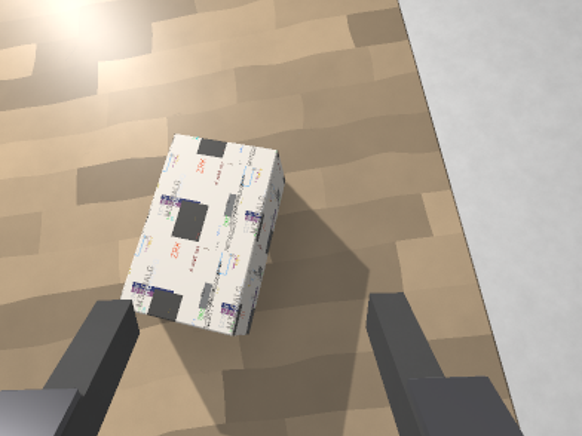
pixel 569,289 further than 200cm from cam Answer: no
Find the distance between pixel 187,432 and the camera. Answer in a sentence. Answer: It's 24.9cm away.
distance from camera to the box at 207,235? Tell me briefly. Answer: Around 22.8cm.
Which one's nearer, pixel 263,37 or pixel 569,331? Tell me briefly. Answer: Closer: pixel 263,37
